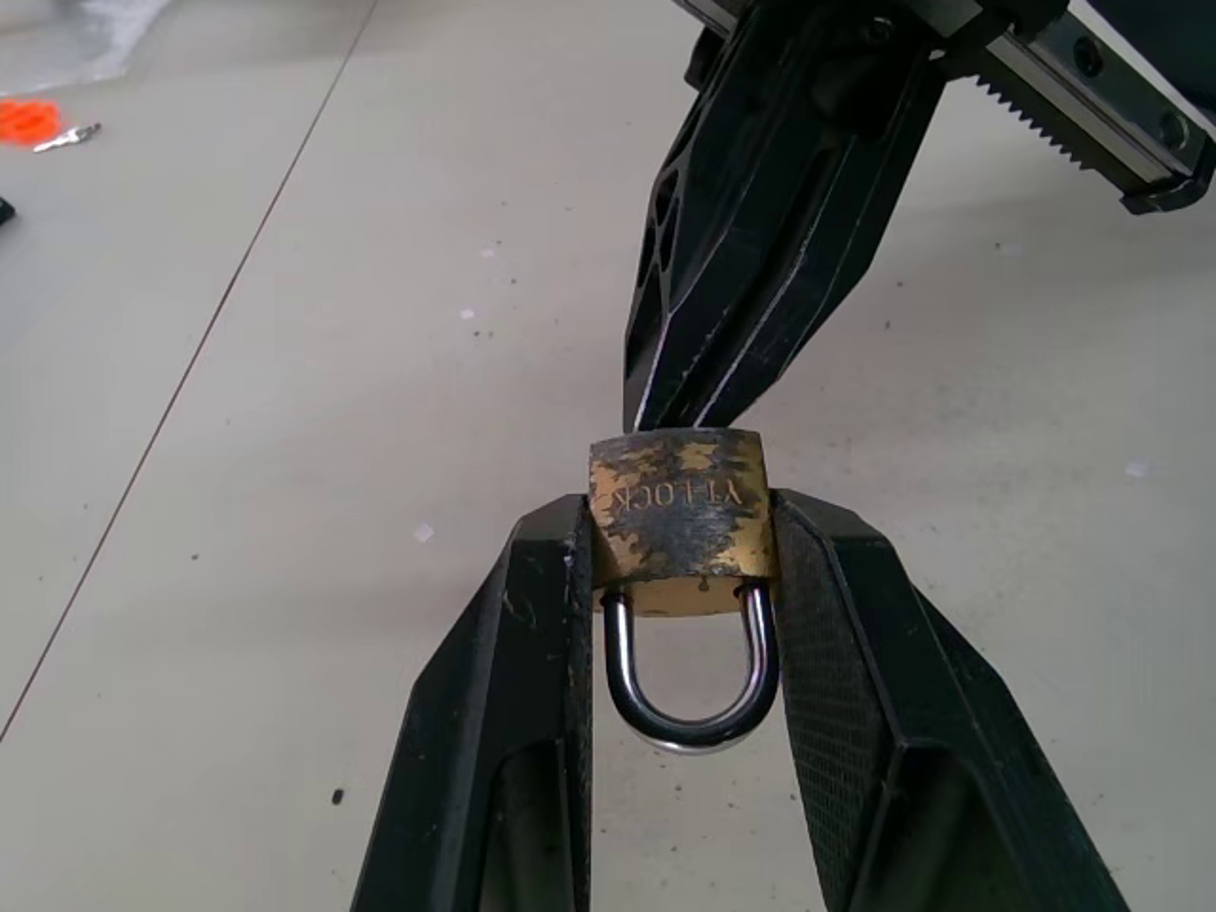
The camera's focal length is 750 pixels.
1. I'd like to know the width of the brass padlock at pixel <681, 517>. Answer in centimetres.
2.0 centimetres
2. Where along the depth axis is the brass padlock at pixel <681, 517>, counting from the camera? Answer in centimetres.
9.1 centimetres
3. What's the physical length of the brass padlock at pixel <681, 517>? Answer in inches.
1.5 inches
